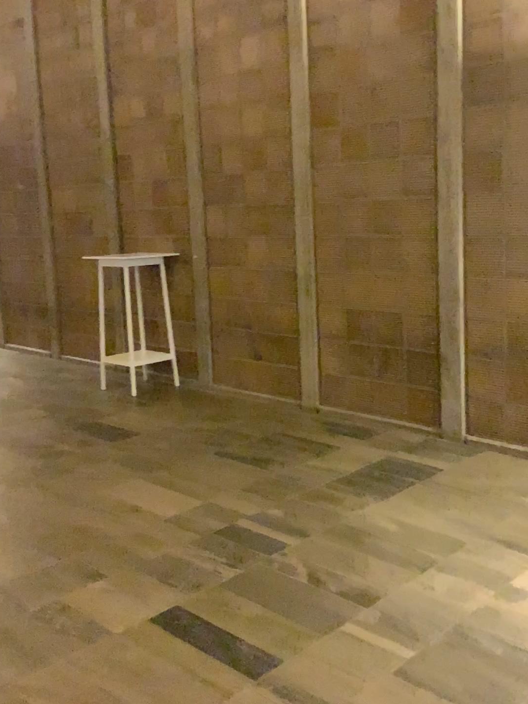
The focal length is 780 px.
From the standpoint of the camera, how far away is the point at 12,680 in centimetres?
271

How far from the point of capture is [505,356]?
4.70 metres

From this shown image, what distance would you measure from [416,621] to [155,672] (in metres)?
0.96

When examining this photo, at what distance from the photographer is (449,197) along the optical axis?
15.6 ft

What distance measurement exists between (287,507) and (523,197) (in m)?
2.20

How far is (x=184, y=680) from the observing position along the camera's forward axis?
2657 mm

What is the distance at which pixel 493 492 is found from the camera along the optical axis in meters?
4.14

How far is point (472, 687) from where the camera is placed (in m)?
2.55

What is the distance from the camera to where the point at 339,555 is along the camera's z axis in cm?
351

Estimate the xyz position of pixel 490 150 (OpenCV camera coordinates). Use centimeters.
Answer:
(134, -119, 454)

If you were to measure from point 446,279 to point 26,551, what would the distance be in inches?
113

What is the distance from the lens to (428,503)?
13.2ft

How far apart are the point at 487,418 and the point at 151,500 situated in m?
2.12

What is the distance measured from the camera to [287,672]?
2.67 m

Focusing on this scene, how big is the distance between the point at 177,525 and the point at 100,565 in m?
0.50

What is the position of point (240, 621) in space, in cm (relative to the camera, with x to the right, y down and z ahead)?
(-9, 100, 300)

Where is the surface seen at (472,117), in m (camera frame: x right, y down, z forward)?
(1.25, -1.41, 4.58)
